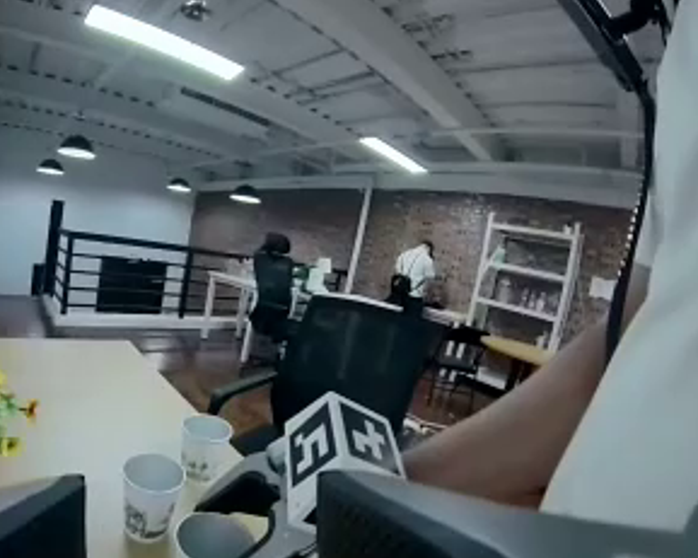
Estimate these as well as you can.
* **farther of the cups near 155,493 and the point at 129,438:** the point at 129,438
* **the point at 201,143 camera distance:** 4.55m
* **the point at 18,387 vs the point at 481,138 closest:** the point at 18,387
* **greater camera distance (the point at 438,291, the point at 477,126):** the point at 438,291
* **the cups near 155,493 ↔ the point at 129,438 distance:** 0.26m
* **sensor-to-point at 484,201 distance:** 4.83m
